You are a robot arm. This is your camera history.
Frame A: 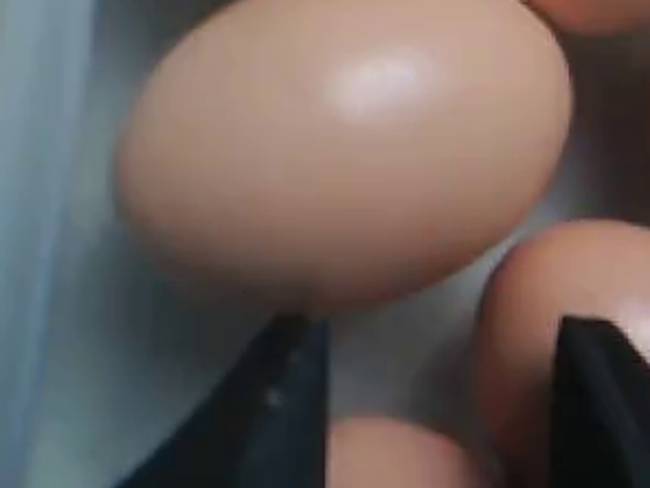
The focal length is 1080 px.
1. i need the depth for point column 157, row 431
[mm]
The depth is 161 mm.
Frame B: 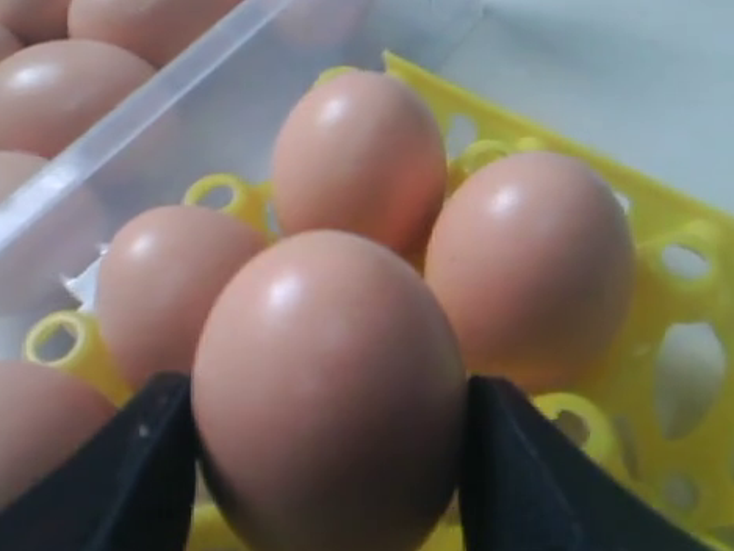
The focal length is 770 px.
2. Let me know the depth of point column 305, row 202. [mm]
It's about 165 mm away.
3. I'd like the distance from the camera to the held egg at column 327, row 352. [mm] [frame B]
Its depth is about 101 mm.
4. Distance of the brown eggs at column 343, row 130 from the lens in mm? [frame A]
It's roughly 118 mm from the lens.
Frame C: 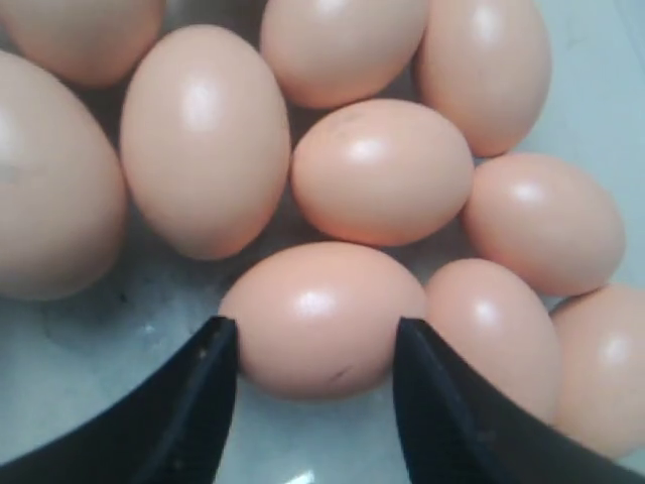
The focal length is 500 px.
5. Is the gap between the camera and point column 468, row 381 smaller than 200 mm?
yes
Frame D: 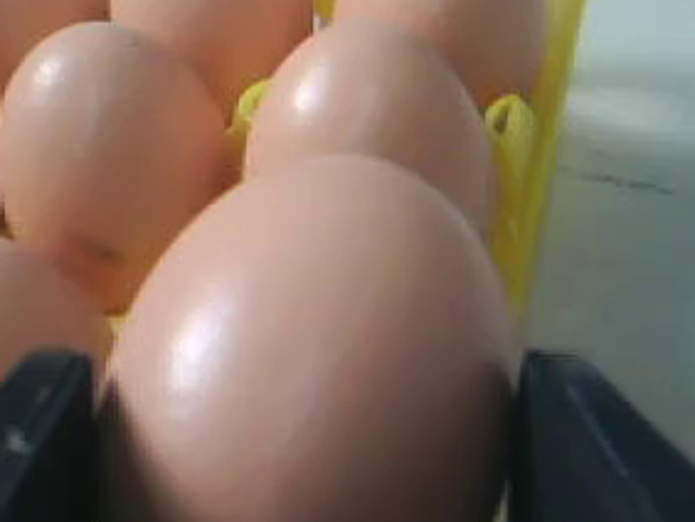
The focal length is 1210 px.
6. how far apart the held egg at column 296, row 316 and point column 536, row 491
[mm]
Roughly 26 mm.
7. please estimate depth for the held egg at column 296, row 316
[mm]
112 mm, roughly.
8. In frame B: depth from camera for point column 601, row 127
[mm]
The camera is 254 mm from point column 601, row 127.
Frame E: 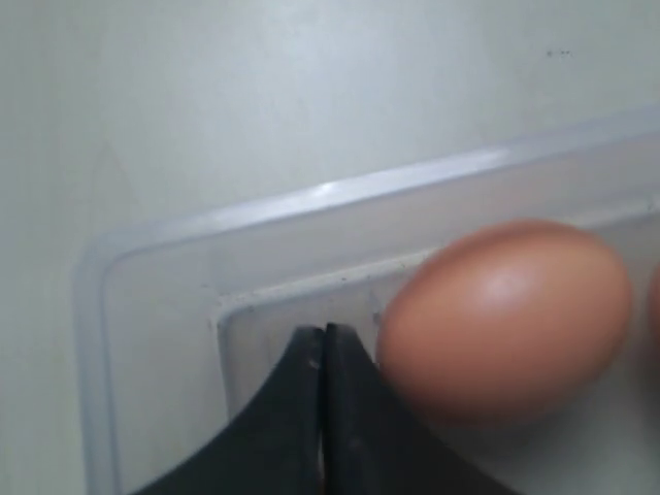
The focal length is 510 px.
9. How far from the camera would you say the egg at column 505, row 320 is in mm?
The egg at column 505, row 320 sits about 102 mm away.
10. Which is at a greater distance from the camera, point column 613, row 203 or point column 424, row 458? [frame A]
The farther one is point column 613, row 203.
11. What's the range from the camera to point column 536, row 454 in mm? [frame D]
Approximately 112 mm.
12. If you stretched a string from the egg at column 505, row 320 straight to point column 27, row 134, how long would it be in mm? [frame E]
~166 mm
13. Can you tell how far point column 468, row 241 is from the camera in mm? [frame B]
Roughly 152 mm.
